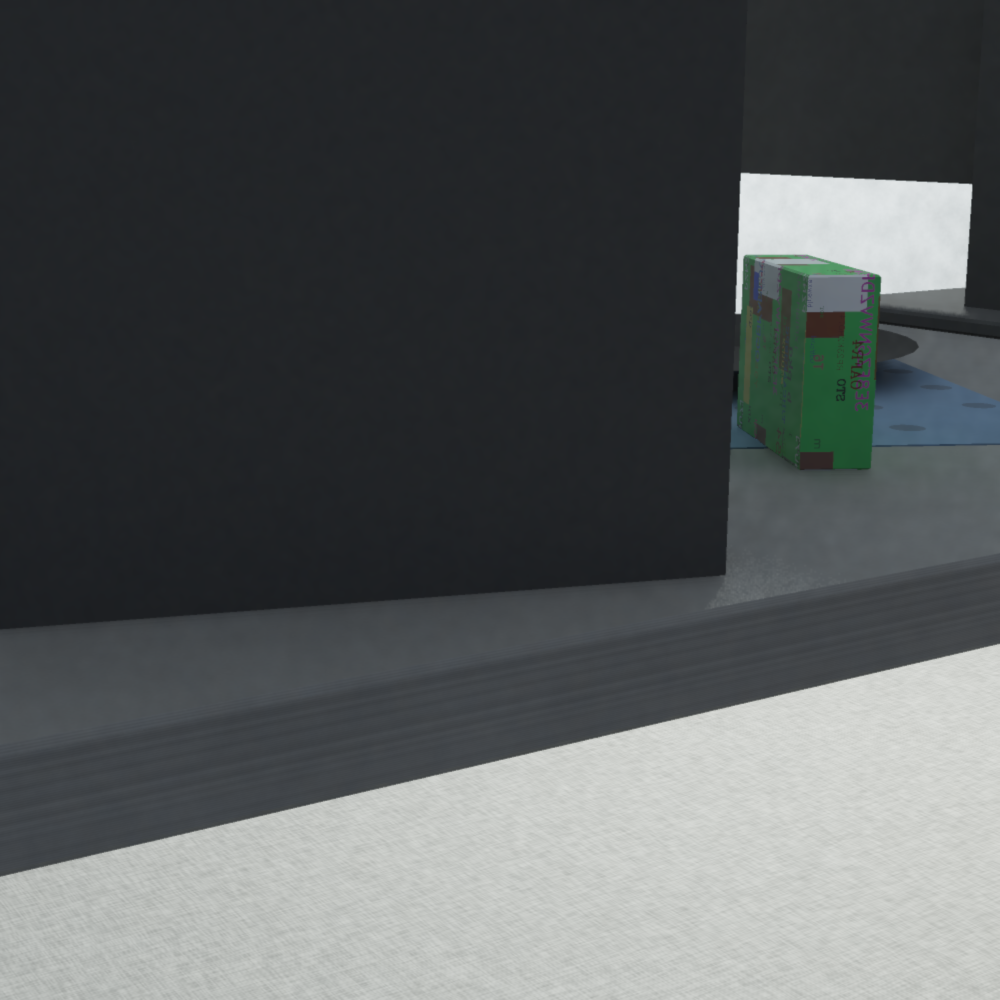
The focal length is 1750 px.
the spot at (745, 427) depth estimate: 71.7 cm
camera depth of the spot at (725, 181): 47.2 cm
true distance the box @ (809, 359) to the spot at (71, 105): 30.7 cm
spatial distance the spot at (745, 427) to the spot at (990, 195): 44.9 cm
the box @ (809, 359) depth estimate: 63.4 cm
real distance the spot at (22, 95) to the spot at (725, 181): 18.4 cm
